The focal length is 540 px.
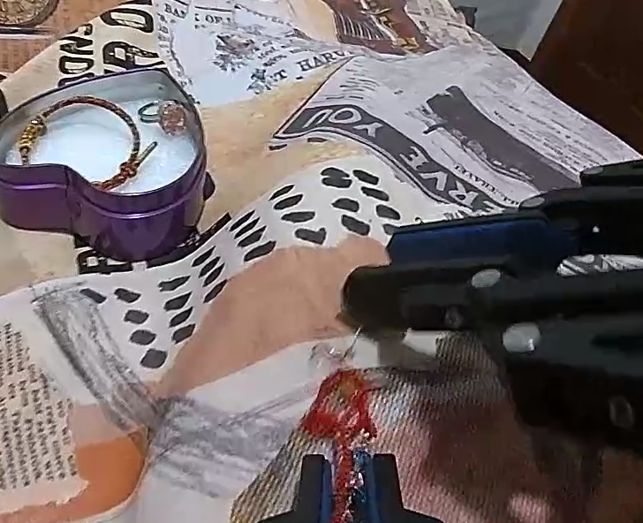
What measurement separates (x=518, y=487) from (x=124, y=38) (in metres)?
0.33

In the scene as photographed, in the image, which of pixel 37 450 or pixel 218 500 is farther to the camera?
pixel 37 450

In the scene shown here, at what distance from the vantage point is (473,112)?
0.32 metres

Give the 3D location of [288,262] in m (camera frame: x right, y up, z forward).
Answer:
(-0.011, 0.000, 0.175)

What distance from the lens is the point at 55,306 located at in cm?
18.4

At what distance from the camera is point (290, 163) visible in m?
0.23

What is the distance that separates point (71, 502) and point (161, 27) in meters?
0.32

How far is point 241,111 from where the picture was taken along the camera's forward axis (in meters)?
0.29

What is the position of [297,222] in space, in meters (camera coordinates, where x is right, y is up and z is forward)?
(-0.008, 0.014, 0.189)

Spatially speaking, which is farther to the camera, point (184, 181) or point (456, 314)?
point (184, 181)

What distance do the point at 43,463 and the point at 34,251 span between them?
10.1 cm

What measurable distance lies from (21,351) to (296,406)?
10.3cm

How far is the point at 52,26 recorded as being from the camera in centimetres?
44.5

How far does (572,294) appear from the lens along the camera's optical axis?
0.10 metres

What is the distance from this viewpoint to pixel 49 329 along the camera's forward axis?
174 millimetres

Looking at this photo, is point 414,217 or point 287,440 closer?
point 287,440

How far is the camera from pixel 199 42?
35.1 centimetres

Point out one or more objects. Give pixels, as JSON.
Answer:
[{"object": "red braided bracelet", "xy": [349, 426]}]
